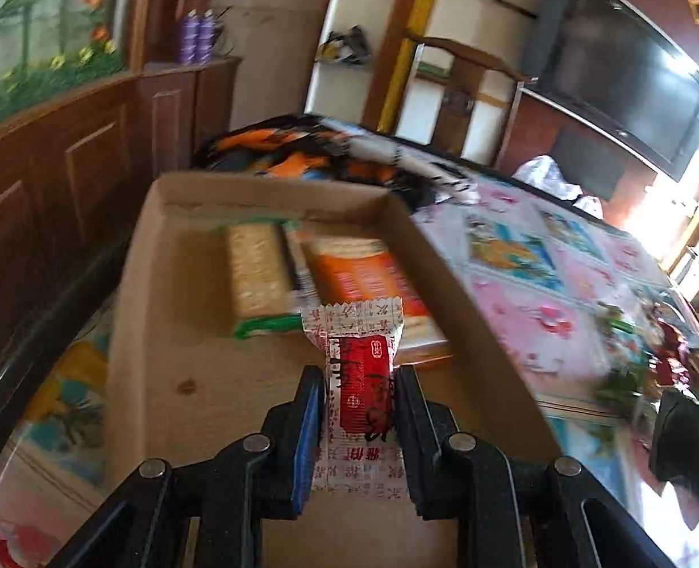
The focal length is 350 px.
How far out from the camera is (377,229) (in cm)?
31.6

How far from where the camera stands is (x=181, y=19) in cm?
93.6

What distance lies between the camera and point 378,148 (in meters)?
0.392

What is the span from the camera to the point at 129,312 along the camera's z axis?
15.7cm

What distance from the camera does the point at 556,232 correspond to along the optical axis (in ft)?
1.547

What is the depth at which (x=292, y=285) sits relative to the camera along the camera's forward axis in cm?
20.6

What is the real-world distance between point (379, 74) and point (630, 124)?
4.108 feet

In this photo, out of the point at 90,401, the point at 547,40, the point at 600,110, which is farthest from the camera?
the point at 600,110

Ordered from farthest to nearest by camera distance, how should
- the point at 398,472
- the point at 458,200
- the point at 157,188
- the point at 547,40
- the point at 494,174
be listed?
1. the point at 547,40
2. the point at 494,174
3. the point at 458,200
4. the point at 157,188
5. the point at 398,472

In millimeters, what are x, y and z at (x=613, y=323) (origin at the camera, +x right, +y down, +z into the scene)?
(283, 43, 295)

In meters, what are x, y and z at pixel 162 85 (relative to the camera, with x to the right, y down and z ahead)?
(-0.675, -0.709, 0.971)

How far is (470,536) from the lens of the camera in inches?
1.97

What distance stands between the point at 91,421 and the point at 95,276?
0.114 m

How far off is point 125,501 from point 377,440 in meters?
0.076

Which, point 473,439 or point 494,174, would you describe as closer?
point 473,439

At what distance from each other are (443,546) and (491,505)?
4.47 inches

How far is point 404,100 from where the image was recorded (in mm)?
1294

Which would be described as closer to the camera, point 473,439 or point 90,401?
point 473,439

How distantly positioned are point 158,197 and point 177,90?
3.738ft

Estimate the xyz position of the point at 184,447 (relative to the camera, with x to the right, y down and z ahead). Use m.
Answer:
(-0.079, 0.077, 0.140)

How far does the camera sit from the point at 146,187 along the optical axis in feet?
3.859

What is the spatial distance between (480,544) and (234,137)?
452 mm

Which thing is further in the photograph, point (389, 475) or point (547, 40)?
point (547, 40)
